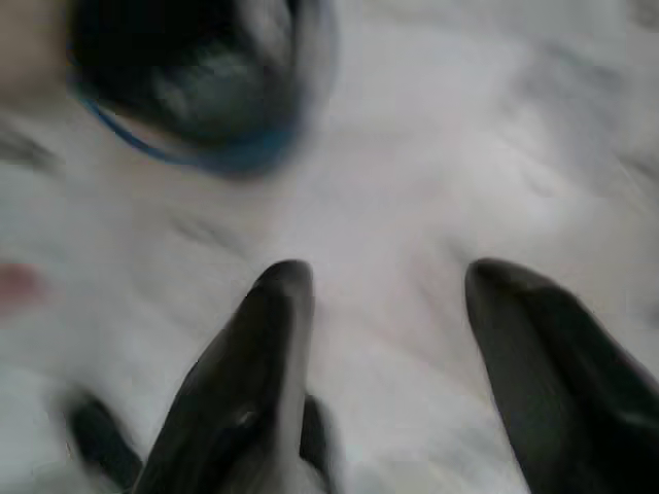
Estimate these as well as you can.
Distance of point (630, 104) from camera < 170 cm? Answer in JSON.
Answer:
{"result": true}
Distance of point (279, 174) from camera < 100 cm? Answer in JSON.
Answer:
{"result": true}
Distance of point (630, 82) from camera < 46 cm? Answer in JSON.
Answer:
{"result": false}
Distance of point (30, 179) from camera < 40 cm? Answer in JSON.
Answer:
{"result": false}
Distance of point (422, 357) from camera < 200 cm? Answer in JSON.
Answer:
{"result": true}
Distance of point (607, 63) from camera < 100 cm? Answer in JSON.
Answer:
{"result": true}
